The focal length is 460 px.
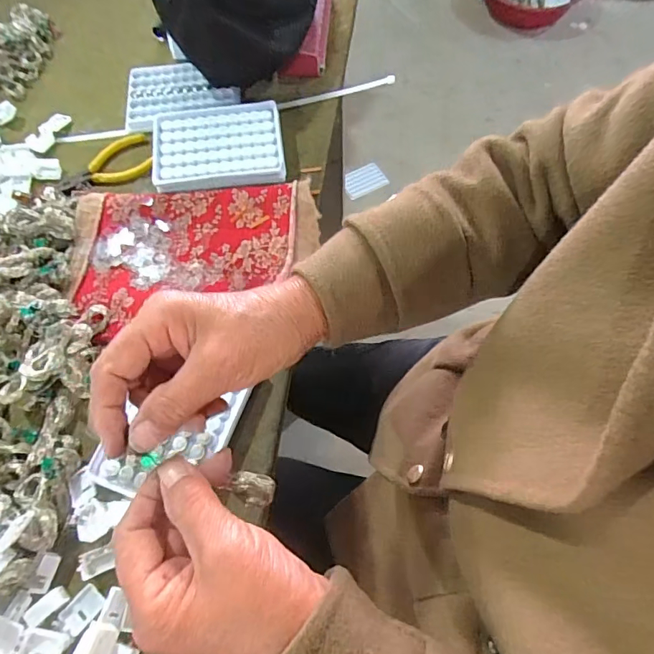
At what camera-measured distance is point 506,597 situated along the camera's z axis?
0.716 ft

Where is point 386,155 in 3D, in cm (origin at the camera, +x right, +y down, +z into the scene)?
(18.1, -52.4, 142.0)

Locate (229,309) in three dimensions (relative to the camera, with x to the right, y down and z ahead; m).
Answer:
(-0.052, -0.009, 0.246)

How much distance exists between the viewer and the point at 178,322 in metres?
0.239

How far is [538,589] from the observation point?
20.9cm

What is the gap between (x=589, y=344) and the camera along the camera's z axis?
209mm

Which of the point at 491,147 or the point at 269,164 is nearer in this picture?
the point at 491,147

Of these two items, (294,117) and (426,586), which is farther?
(294,117)

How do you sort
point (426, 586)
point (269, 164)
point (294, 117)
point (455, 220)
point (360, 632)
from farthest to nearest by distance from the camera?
1. point (294, 117)
2. point (269, 164)
3. point (426, 586)
4. point (455, 220)
5. point (360, 632)

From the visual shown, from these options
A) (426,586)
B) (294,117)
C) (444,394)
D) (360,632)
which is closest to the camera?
(360,632)

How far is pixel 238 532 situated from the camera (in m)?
0.212

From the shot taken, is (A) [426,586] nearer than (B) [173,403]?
No

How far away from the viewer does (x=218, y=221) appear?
1.465 feet

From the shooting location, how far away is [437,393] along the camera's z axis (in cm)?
42.2

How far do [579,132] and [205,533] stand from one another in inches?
11.43

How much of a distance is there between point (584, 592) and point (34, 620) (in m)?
0.341

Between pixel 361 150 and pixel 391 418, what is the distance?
3.719ft

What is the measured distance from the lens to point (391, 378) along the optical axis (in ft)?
1.962

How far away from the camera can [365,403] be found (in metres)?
0.614

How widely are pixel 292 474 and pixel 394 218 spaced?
1.345 feet

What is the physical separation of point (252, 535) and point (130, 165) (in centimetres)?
43.8

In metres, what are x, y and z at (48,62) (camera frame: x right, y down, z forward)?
(-0.339, -0.321, 0.564)

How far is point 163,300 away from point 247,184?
0.836 feet
